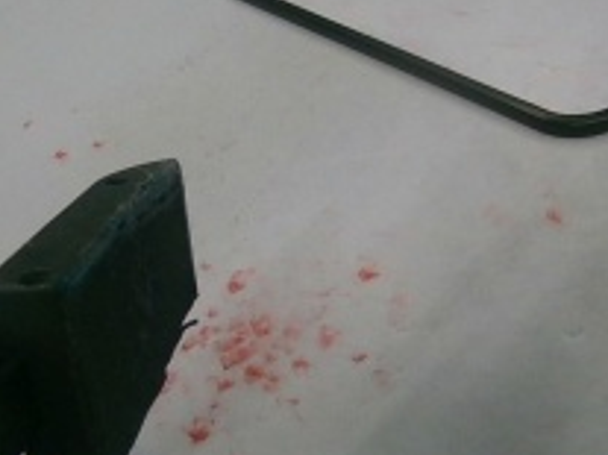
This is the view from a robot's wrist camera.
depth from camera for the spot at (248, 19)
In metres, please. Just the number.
0.221

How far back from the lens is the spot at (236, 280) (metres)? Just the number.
0.158

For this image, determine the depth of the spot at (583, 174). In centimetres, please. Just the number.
14.7

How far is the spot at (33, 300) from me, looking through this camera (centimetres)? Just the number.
7.5

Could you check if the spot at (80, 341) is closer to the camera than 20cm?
yep

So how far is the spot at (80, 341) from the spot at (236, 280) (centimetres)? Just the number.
8.2

